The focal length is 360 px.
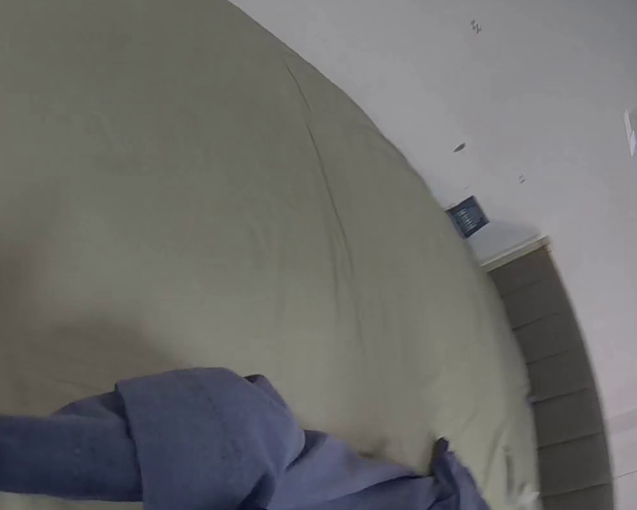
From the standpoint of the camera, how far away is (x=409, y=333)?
513mm

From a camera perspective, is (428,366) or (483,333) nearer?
(428,366)

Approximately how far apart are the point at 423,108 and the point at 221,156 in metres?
0.990

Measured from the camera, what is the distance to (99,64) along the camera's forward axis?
29.0 cm

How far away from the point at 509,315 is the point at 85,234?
1515mm

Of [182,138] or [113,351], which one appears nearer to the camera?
[113,351]

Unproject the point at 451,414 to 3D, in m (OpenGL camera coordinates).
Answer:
(0.228, -0.239, -0.536)

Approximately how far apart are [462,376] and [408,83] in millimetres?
872

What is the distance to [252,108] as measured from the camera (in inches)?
18.67

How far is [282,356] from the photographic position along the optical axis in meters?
0.286

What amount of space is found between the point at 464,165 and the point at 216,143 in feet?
3.820

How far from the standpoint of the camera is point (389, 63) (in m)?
1.041

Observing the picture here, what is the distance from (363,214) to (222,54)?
32.7cm

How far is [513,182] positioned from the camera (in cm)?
134.3

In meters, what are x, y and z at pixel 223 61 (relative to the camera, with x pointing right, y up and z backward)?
(-0.120, 0.296, -0.497)

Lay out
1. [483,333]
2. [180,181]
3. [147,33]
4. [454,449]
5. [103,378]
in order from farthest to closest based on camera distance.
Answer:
[483,333] → [454,449] → [147,33] → [180,181] → [103,378]

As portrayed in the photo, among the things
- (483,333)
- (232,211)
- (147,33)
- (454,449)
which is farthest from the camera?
(483,333)

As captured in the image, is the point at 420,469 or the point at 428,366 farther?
the point at 428,366

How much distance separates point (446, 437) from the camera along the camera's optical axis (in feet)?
1.604

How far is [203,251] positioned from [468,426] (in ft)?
1.867

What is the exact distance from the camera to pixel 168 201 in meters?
0.271

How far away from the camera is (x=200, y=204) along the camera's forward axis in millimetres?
297

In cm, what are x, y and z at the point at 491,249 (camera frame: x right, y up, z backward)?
(80.2, 5.8, -160.7)
